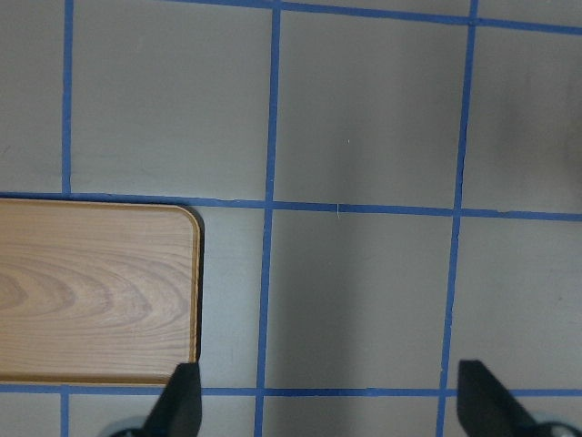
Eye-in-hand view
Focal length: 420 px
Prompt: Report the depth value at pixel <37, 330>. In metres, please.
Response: 0.515 m.

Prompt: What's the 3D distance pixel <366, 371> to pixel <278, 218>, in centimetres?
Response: 23.1 cm.

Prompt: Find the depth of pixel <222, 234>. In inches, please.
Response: 20.6 in.

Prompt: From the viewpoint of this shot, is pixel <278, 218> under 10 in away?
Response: No.

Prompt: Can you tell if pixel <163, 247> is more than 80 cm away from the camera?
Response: No.

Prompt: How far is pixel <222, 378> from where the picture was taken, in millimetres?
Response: 537 mm.

